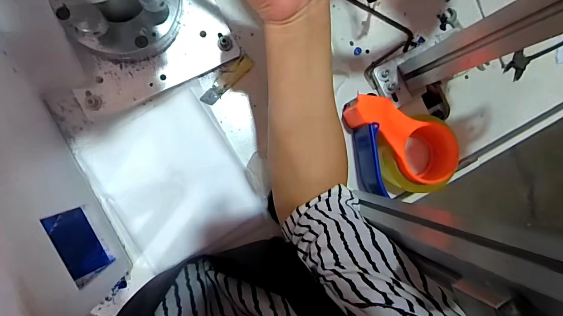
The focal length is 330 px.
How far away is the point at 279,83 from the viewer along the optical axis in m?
0.31

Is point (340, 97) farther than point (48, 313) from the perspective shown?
Yes

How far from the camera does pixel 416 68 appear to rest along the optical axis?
0.44m

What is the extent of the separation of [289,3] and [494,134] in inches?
17.09

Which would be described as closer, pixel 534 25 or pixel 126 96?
pixel 534 25

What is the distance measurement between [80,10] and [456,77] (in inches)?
19.55

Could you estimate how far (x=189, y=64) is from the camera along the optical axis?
0.43 metres

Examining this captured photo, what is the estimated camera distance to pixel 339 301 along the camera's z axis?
0.26m

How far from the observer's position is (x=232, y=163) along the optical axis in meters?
0.45

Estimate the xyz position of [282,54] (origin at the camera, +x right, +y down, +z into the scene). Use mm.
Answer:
(1, -90, 290)

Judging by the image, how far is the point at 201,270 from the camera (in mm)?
350

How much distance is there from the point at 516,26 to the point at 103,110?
1.469 ft

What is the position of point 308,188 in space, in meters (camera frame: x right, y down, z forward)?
(0.028, 0.031, 0.347)

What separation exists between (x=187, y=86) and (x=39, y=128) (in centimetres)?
17.3

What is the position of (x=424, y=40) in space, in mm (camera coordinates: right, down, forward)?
(211, -175, 494)

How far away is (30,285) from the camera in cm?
24.8

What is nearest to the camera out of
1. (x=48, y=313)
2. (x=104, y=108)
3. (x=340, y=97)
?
(x=48, y=313)

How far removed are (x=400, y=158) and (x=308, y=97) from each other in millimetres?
177

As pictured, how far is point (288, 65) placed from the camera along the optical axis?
29.5 centimetres

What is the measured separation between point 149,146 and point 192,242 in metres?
0.14

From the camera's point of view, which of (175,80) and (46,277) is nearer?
(46,277)

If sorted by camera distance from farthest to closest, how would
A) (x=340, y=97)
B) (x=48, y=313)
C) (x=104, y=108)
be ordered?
1. (x=340, y=97)
2. (x=104, y=108)
3. (x=48, y=313)

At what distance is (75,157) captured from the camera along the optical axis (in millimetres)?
418
